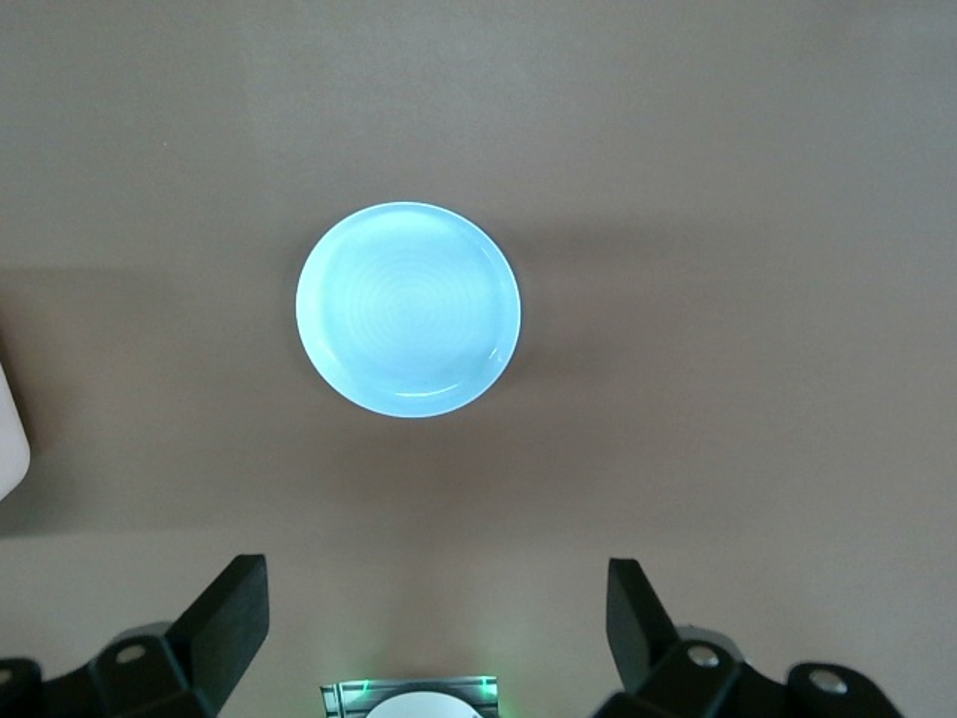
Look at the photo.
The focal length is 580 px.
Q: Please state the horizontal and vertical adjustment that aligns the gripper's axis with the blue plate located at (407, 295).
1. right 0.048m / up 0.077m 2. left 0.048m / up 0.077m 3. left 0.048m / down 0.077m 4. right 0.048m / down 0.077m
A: 2
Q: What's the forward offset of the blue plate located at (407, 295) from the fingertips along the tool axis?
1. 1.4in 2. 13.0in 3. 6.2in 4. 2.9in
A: 2
